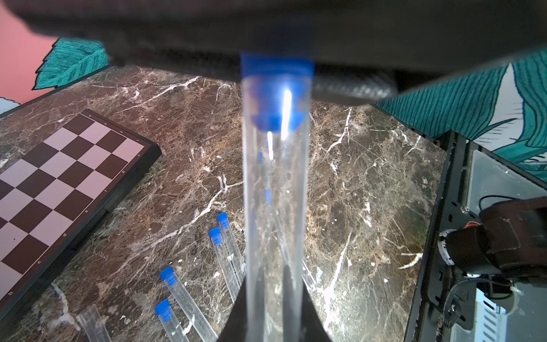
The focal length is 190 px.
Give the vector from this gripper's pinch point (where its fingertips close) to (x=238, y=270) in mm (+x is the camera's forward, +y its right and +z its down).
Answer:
(180, -43, 91)

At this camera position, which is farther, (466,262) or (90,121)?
(90,121)

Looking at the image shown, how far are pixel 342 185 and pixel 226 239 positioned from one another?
23.0cm

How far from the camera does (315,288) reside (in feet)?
0.916

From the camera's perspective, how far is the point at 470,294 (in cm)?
29.7

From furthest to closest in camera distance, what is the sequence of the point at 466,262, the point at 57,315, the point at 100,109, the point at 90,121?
the point at 100,109 > the point at 90,121 > the point at 466,262 > the point at 57,315

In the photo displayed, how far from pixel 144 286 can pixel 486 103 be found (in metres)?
0.714

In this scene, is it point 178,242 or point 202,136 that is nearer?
point 178,242

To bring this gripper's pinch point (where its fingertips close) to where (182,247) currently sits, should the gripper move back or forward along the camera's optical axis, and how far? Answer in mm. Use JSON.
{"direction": "forward", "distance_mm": 184}

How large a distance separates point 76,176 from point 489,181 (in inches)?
30.53

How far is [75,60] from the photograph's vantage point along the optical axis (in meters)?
0.405

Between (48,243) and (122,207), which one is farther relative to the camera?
(122,207)

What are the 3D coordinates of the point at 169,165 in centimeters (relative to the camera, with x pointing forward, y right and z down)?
(33.7, -17.5, 0.0)

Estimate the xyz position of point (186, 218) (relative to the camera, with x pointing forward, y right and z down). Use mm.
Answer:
(299, -128, 78)

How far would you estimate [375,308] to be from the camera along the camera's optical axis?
27.9 centimetres

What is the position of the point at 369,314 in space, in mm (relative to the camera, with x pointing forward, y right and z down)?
(274, 145, 200)

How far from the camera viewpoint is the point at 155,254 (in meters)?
0.271

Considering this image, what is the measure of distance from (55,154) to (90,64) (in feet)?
0.825

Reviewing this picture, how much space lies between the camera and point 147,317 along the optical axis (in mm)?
237

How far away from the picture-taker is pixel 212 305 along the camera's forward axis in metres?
0.252

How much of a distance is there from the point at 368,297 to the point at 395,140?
32.2cm

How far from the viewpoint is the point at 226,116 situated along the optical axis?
40.8 cm

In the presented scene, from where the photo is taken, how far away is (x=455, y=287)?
294mm

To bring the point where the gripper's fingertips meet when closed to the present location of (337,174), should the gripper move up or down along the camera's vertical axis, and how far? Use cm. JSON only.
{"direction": "up", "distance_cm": 3.4}

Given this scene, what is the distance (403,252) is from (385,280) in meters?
0.060

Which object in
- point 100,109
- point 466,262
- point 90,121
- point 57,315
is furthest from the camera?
point 100,109

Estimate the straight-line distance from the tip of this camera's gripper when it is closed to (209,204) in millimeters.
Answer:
240
